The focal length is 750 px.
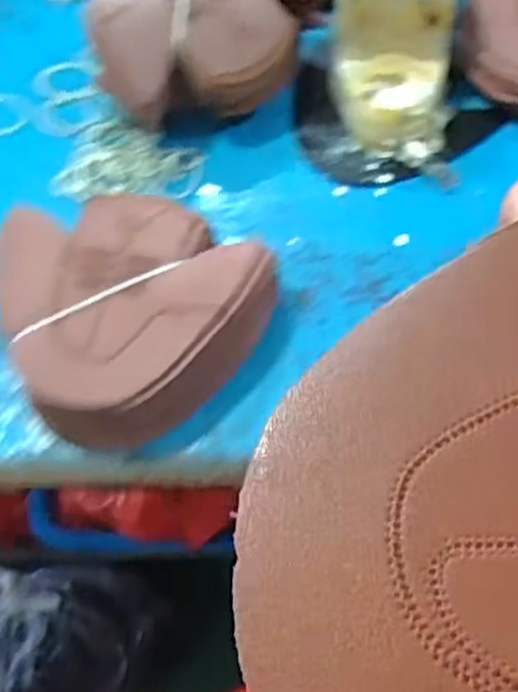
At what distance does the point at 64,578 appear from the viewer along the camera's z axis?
114.6 centimetres

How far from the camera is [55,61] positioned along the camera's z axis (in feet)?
2.60

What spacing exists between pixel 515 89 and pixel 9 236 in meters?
0.46

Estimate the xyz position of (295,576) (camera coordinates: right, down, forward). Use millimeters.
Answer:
(7, 43, 139)

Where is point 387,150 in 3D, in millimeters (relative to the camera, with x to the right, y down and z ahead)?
(116, -176, 681)

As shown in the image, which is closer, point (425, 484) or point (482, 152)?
point (425, 484)

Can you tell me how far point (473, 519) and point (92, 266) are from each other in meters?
0.48

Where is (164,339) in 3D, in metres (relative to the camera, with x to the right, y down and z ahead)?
(-0.066, -0.004, 0.539)

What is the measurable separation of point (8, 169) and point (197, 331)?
30.4 cm

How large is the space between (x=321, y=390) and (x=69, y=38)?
0.76 metres

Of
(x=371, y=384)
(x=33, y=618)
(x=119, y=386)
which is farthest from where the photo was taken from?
(x=33, y=618)

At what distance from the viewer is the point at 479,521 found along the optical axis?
138mm

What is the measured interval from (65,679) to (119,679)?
7.9cm

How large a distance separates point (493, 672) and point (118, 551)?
3.519 feet

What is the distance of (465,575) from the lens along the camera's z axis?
134mm

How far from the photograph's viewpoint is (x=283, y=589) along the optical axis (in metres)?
0.14

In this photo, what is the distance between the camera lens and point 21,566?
1.16 meters

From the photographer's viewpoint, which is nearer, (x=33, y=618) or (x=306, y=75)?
(x=306, y=75)

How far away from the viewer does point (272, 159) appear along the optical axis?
0.70 m

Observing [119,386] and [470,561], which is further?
[119,386]

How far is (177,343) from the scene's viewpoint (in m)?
0.54

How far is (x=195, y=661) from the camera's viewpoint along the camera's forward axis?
3.838 feet

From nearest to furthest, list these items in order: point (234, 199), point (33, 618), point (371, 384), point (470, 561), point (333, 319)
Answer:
point (470, 561) → point (371, 384) → point (333, 319) → point (234, 199) → point (33, 618)
